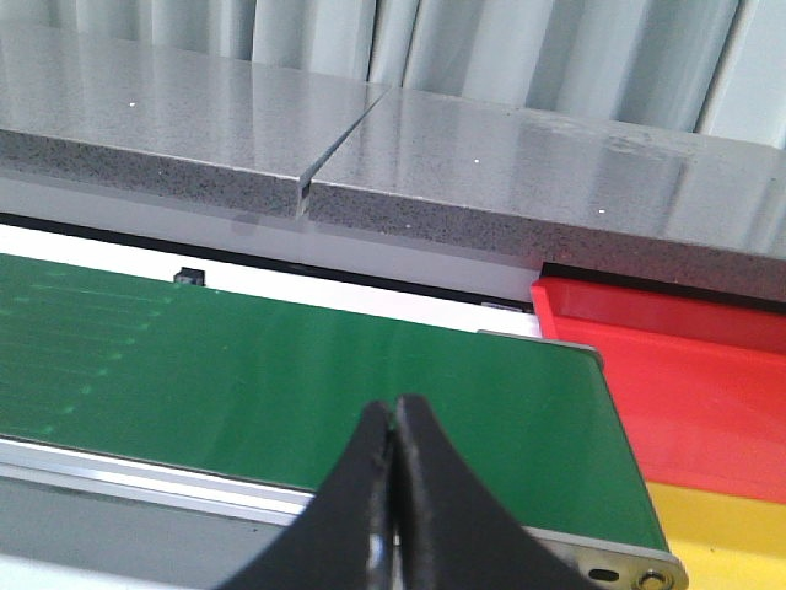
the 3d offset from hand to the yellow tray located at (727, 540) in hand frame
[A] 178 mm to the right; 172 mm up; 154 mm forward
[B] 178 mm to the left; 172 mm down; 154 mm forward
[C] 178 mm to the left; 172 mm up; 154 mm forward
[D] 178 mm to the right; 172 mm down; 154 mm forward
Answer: D
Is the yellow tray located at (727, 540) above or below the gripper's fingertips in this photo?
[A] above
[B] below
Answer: B
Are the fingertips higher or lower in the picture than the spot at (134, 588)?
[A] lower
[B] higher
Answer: B
